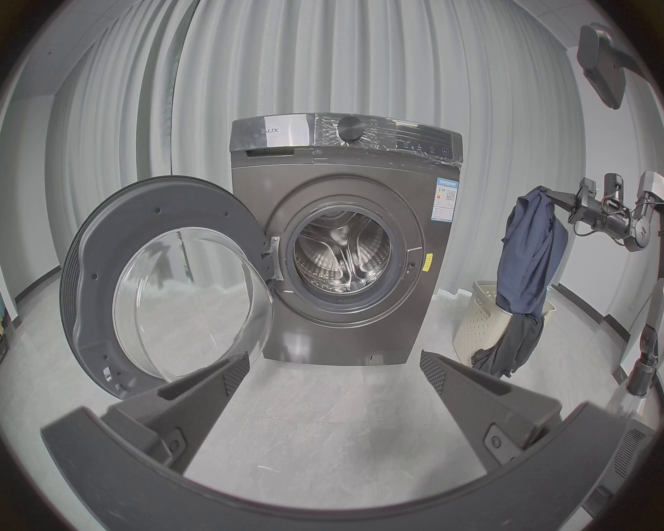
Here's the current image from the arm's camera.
camera depth of the point at (x=295, y=342): 63.4 cm
camera depth of the point at (x=469, y=257): 103.8 cm
camera depth of the point at (x=359, y=116): 34.1 cm
camera depth of the point at (x=467, y=174): 86.9 cm
